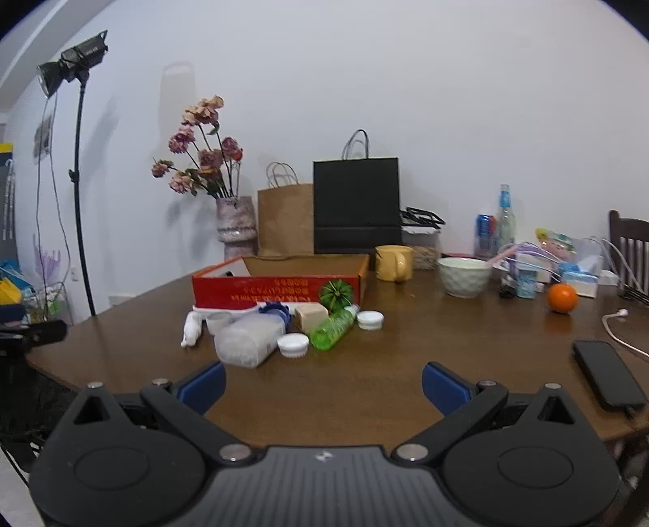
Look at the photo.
**please estimate depth for the point at (392, 314)
(in centimeters) Round it. Leave out the unit.**
52

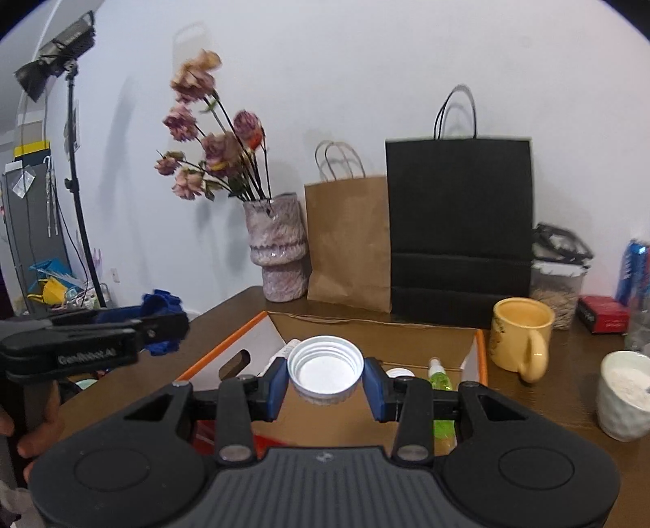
**please estimate depth for the point at (142, 284)
(in centimeters) Round it. Leave out the unit.**
127

